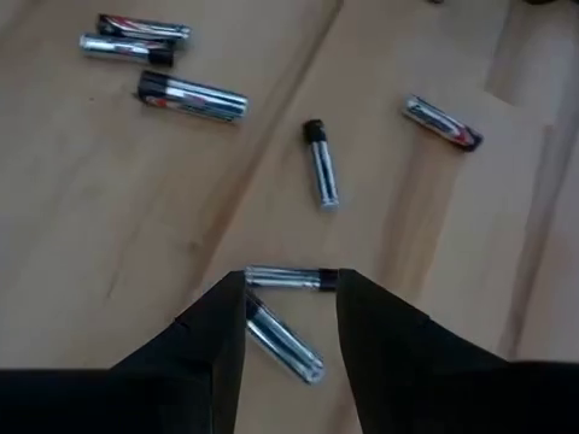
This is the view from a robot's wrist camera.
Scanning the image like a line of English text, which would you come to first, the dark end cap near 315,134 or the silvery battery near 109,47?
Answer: the silvery battery
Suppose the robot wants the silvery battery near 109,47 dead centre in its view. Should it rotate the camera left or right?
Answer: left
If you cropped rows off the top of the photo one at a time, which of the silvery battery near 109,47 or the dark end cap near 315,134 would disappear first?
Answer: the silvery battery
